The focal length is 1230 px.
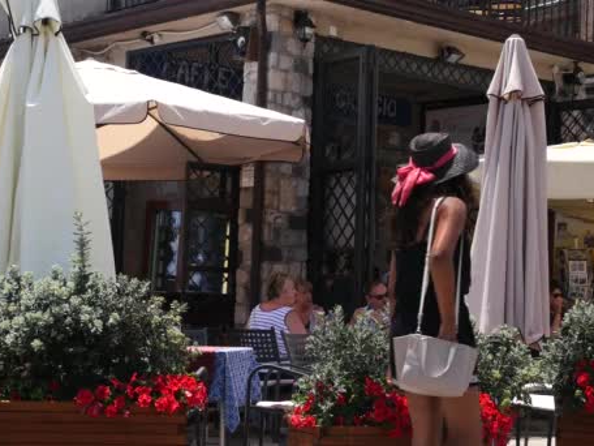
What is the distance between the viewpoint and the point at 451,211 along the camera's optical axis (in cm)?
486

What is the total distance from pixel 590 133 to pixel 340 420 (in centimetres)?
817

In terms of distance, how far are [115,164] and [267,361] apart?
154 inches

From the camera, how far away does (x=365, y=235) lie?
1180 centimetres

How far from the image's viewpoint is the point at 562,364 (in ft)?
19.8

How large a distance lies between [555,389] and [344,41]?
7.03m

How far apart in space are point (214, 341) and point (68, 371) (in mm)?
4876

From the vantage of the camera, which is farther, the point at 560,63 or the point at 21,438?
the point at 560,63

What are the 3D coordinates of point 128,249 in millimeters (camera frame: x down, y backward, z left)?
(312, -14417, 1968)

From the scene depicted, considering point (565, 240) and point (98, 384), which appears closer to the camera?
point (98, 384)

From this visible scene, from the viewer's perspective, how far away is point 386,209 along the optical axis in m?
14.5

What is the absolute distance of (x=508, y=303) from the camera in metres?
7.47

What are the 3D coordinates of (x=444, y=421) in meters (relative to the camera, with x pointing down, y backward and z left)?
(0.81, -5.04, -0.60)

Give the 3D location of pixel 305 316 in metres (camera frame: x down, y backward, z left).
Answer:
(0.74, -9.82, -0.07)

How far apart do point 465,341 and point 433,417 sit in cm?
33

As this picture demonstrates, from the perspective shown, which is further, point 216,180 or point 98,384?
point 216,180

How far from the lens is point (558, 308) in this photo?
39.2 feet

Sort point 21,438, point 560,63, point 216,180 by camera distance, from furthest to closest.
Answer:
point 560,63 → point 216,180 → point 21,438

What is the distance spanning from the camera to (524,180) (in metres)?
7.80

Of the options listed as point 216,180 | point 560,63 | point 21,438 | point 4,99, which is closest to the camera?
point 21,438

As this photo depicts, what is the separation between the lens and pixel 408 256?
504 centimetres

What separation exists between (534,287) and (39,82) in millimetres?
3238

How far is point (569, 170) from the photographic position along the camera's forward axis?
32.0 feet
